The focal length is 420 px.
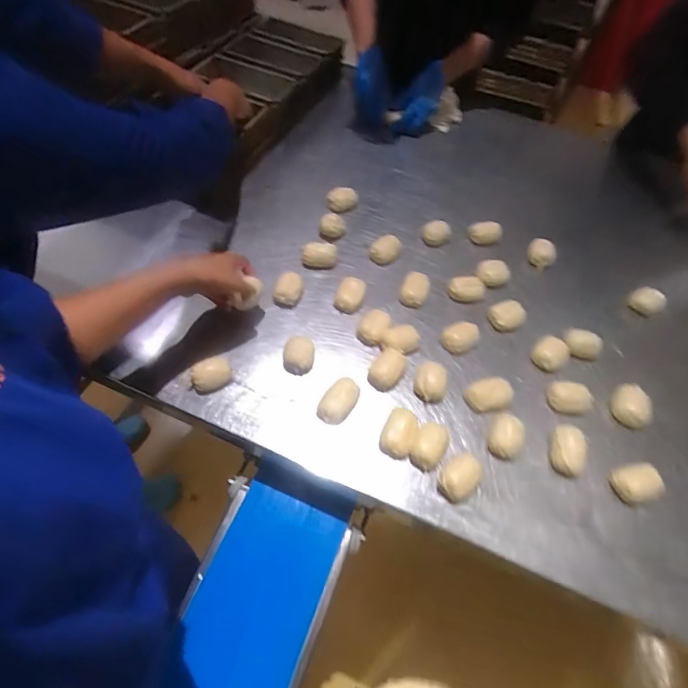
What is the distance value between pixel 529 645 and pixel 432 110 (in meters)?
1.24

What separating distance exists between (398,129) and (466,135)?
0.566ft

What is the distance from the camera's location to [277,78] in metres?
0.94

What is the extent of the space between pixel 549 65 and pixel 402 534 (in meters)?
1.55

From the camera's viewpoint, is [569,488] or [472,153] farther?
[472,153]

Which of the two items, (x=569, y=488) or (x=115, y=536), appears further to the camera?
(x=569, y=488)

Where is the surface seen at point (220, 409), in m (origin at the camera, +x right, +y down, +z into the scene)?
(-0.170, 0.090, 0.584)

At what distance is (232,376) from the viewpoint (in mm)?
610

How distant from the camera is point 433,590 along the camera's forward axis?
1.07 meters

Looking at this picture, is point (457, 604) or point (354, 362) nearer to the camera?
point (354, 362)

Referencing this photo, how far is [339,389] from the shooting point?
574mm

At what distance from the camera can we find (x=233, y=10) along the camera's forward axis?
3.053ft

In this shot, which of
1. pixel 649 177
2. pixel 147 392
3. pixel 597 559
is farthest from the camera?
pixel 649 177

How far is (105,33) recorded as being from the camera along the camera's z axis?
0.69m

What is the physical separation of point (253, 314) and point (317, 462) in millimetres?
254

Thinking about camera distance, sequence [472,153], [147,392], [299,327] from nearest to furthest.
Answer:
[147,392] → [299,327] → [472,153]

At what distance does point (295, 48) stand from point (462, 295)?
726mm

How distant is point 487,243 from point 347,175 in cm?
36.4

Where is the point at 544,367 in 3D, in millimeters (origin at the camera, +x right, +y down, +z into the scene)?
(301, 36, 639)

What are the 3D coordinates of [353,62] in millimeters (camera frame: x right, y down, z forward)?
(25, -744, 1122)

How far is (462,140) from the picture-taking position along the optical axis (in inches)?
41.38

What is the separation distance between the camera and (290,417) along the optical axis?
0.58 metres

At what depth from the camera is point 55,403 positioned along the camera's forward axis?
0.26 metres
